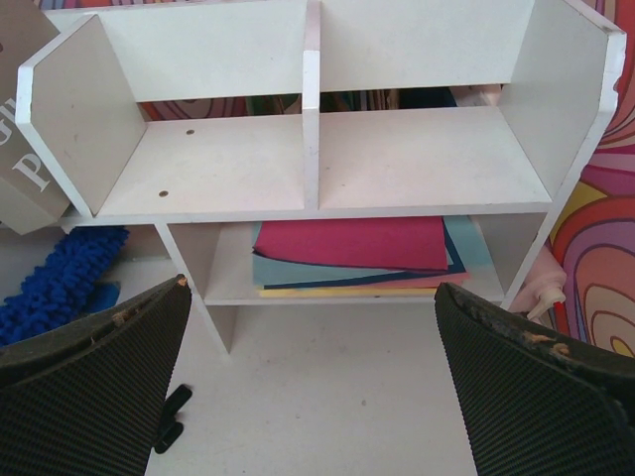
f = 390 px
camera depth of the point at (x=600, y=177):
410 mm
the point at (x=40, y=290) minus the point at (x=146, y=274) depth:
-139 mm
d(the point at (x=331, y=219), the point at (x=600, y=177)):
288 mm
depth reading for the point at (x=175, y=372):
491 mm
